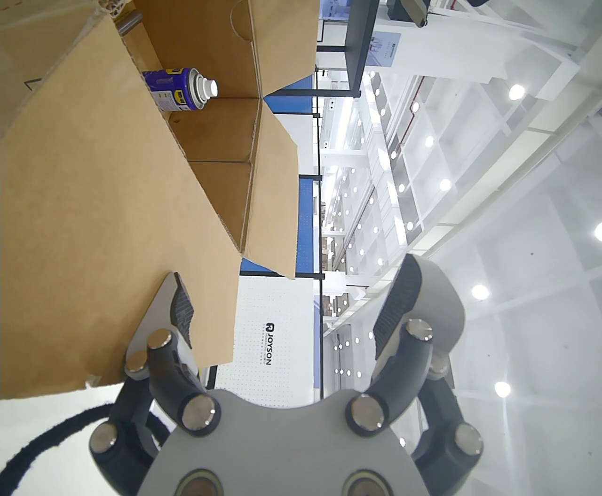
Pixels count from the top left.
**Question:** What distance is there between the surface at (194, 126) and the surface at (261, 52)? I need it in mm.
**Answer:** Around 158 mm

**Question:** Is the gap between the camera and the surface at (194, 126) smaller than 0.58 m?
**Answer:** Yes

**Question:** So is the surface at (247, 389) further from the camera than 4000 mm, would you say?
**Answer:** No

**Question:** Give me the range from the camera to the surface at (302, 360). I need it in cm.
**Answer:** Around 210.4 cm

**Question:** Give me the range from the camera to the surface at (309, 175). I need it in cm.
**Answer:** Around 305.4 cm

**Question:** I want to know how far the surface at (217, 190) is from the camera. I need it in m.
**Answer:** Around 0.324 m

